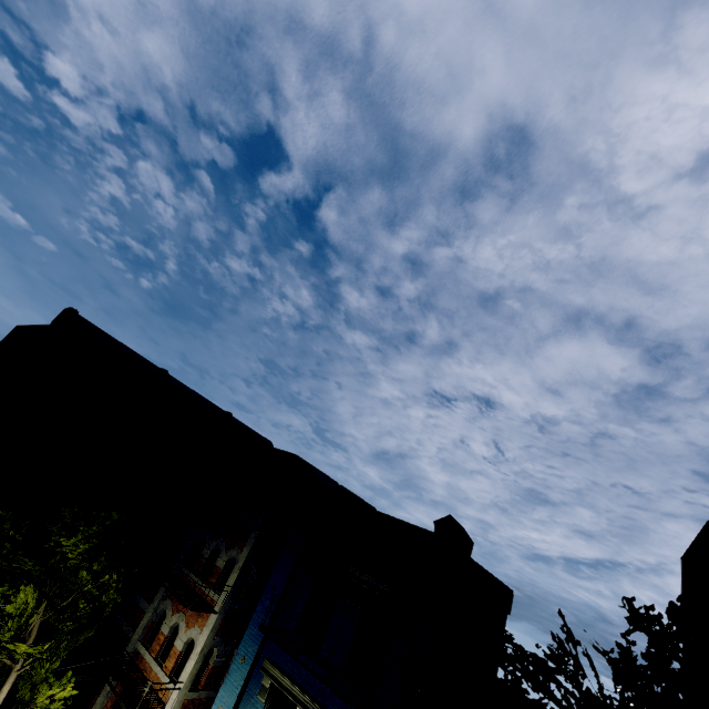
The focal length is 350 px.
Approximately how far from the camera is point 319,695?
8961 millimetres

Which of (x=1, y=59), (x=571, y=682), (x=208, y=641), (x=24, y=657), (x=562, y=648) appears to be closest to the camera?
(x=562, y=648)

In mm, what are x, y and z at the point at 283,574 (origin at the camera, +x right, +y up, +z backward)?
(-2228, -6857, -11055)

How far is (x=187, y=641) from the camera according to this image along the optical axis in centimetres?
1177

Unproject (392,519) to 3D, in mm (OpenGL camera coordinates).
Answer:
(1080, -4648, -10016)

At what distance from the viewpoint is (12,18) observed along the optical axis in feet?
229

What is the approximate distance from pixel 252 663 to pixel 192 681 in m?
2.75

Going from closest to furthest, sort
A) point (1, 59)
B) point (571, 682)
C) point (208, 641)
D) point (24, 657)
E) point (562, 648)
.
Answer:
point (562, 648)
point (571, 682)
point (24, 657)
point (208, 641)
point (1, 59)

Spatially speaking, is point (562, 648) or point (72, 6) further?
point (72, 6)

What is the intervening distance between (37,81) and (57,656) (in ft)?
371

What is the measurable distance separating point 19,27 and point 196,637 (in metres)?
114

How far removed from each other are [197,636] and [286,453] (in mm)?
6308

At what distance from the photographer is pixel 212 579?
12.6 m

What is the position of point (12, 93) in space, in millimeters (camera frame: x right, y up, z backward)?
(-72666, 55471, -75375)

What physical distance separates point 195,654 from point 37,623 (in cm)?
447

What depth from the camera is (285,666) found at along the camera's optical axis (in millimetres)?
9727

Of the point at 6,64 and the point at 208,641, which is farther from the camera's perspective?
the point at 6,64

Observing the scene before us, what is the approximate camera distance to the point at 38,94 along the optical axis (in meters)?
77.8

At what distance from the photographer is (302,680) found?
933cm

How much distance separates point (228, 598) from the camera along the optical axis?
11852 millimetres

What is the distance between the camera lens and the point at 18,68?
7381 cm

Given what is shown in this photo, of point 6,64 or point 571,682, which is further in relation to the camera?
point 6,64

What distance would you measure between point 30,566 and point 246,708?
6.72 meters
